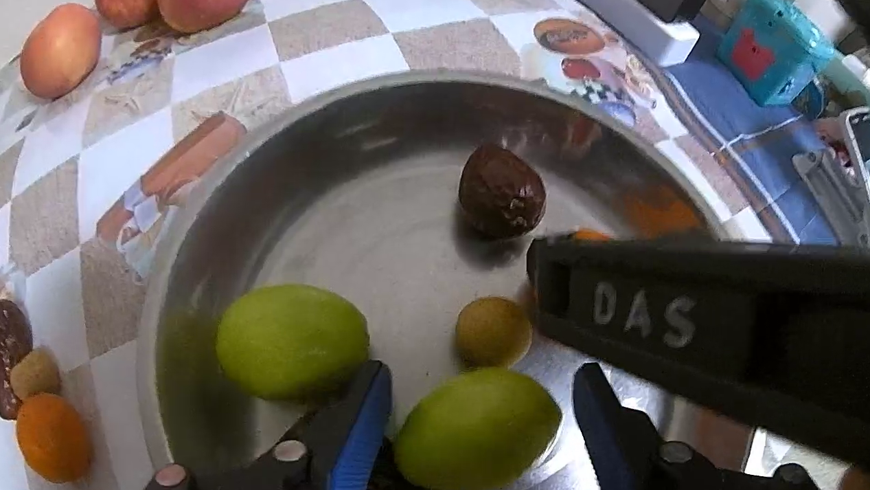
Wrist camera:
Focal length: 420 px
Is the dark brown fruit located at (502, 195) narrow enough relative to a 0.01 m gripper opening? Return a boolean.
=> false
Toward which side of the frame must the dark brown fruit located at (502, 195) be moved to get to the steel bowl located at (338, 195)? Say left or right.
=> left
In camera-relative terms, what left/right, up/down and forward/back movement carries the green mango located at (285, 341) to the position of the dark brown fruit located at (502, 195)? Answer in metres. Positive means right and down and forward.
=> (0.066, -0.048, 0.046)
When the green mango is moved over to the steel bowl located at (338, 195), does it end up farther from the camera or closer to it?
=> farther
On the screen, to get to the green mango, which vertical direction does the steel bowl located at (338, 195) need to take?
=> down
